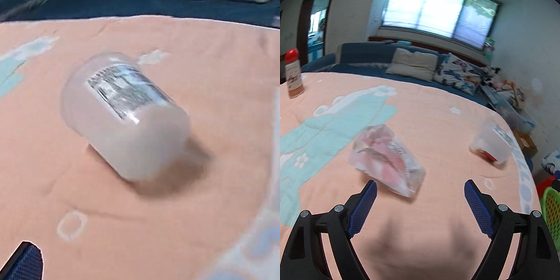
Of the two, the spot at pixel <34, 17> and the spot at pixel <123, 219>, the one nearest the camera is the spot at pixel <123, 219>.
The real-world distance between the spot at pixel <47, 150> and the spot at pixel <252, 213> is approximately 22.1 cm.
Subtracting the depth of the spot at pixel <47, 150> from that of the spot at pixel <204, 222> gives -10.0 cm.
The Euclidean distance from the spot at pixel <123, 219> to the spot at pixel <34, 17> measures 189.7 cm.
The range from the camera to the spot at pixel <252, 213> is 23.6 cm.
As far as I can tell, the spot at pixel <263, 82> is 35.9 cm from the camera.
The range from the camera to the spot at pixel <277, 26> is 116.8 cm.
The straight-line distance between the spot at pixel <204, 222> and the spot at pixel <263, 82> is 20.6 cm.
